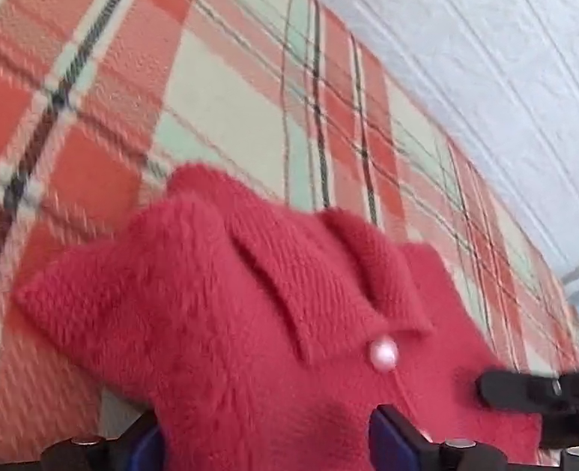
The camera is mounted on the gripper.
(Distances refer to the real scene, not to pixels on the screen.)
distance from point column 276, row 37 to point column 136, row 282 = 29.2 cm
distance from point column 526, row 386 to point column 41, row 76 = 24.0 cm
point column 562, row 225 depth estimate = 79.3 cm
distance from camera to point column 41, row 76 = 18.4 cm
